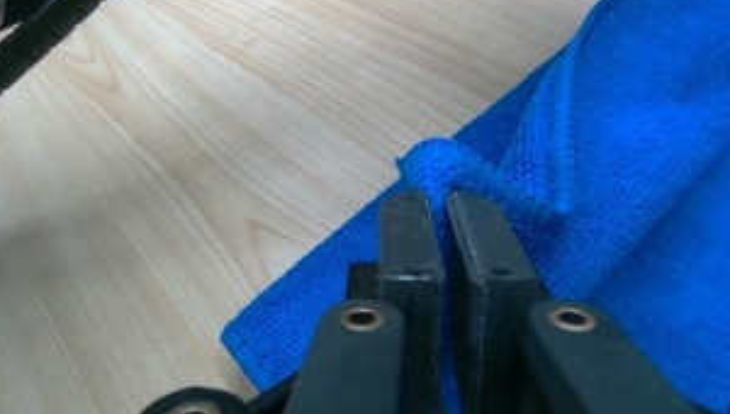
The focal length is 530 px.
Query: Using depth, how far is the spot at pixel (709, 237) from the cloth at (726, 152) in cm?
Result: 4.0 cm
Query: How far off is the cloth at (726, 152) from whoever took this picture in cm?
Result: 18.3 cm
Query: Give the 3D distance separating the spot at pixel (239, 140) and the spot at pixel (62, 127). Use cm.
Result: 10.4 cm
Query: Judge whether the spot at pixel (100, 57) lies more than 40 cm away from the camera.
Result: nope
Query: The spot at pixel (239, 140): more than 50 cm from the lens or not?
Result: nope
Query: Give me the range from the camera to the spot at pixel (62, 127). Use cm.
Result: 27.5 cm
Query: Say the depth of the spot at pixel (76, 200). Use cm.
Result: 23.6 cm
